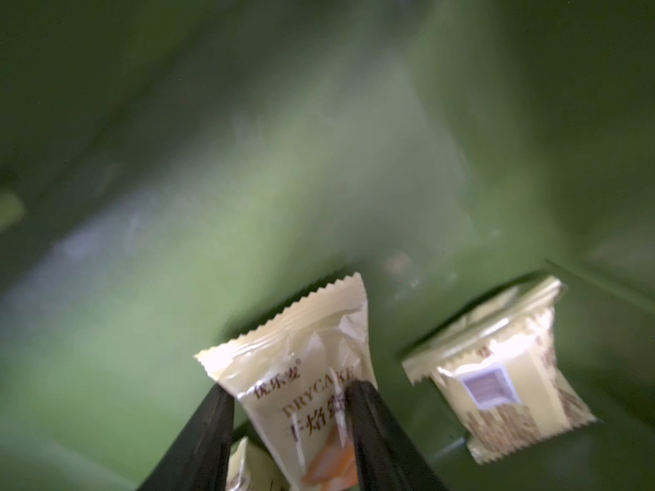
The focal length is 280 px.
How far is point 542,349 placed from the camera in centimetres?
10.8

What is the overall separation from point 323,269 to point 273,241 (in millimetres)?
20

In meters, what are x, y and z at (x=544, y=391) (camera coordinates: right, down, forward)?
(0.080, 0.051, 0.116)

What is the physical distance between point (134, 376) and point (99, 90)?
87 mm

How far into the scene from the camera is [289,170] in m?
0.08

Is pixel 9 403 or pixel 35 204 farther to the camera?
pixel 9 403

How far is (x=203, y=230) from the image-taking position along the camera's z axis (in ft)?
0.26

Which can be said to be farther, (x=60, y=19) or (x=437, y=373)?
(x=437, y=373)

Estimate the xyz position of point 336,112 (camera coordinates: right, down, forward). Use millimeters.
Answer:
(2, -34, 76)

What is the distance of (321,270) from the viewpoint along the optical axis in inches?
3.75

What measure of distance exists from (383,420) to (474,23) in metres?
0.10

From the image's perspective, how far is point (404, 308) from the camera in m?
0.11

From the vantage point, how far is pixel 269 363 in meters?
0.08

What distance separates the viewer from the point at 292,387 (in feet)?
0.27

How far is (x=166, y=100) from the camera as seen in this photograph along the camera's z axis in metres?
0.07

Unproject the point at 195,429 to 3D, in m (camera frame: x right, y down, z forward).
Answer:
(-0.034, 0.044, 0.070)

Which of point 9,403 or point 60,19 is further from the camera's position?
point 9,403

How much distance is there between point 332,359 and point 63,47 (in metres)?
0.10

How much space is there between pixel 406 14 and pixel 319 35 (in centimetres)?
2.2

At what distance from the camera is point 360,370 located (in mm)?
91
